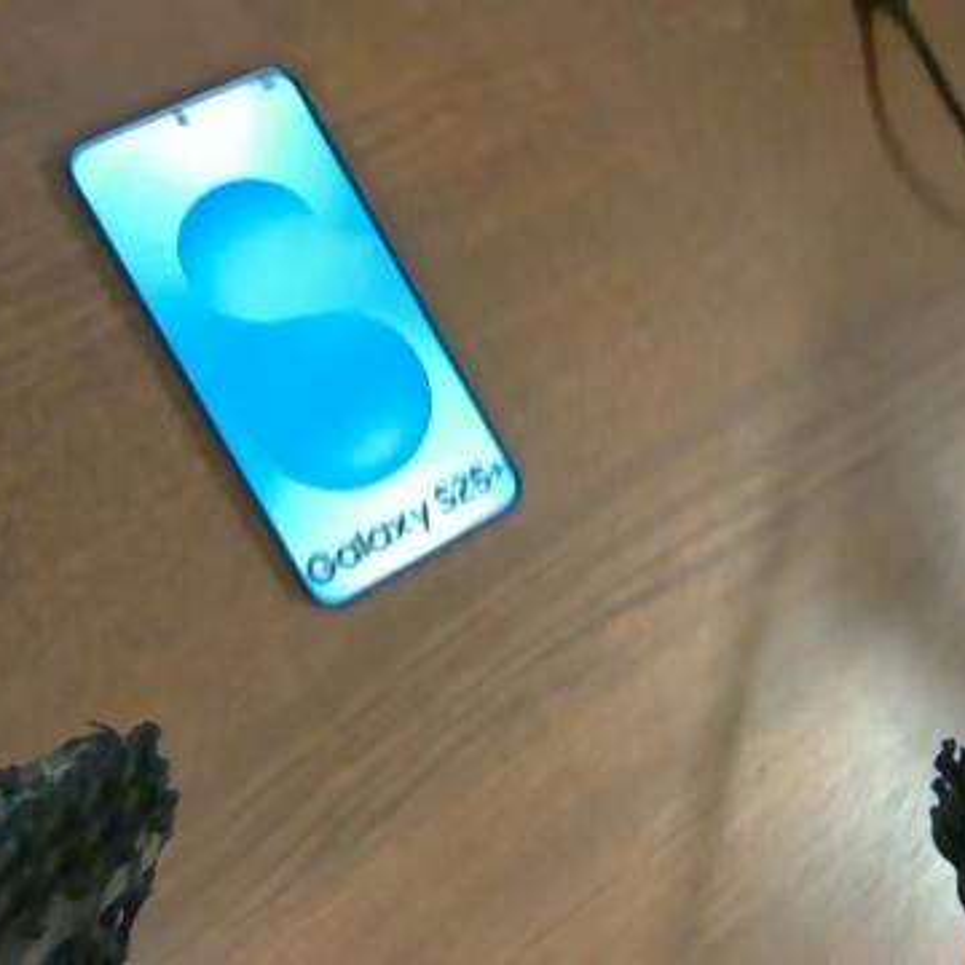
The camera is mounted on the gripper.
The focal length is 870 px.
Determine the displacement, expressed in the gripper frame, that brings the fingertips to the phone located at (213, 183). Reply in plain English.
To get to the phone: 110 mm to the left, 38 mm up and 209 mm forward.
